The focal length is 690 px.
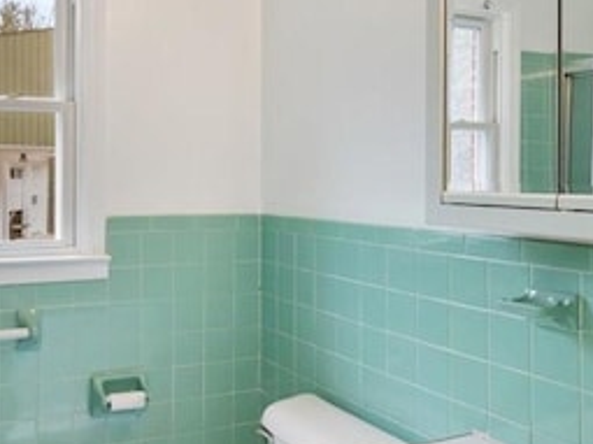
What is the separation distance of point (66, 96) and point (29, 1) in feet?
1.02

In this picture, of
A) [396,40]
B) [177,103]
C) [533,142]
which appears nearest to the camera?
[533,142]

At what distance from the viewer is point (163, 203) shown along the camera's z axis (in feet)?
7.17

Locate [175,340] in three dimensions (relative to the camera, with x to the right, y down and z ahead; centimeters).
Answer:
(-40, 38, 220)

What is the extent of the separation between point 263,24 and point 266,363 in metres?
1.14

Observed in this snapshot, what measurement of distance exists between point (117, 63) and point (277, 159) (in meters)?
0.60

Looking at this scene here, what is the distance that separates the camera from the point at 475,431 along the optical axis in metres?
1.62

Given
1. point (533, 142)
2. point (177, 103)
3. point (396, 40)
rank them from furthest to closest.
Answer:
point (177, 103)
point (396, 40)
point (533, 142)

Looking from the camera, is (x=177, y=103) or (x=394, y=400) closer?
(x=394, y=400)

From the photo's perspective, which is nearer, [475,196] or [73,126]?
[475,196]

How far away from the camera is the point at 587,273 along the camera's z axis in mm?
1417

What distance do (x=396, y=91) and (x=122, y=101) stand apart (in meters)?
0.83

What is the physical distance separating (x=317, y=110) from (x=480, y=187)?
82 cm

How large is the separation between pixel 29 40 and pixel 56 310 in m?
0.83

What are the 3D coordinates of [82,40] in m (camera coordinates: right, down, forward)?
(-0.65, -0.55, 2.03)

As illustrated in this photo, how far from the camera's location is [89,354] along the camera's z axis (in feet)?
6.69

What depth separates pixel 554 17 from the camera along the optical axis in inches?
50.4

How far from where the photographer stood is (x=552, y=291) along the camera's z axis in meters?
1.47

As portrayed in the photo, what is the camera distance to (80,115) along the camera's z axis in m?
2.04

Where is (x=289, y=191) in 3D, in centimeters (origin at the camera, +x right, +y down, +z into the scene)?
(-4, -10, 223)

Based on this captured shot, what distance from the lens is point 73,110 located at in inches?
80.5

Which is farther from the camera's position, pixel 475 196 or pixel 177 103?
pixel 177 103

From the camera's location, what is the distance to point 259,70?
7.78ft
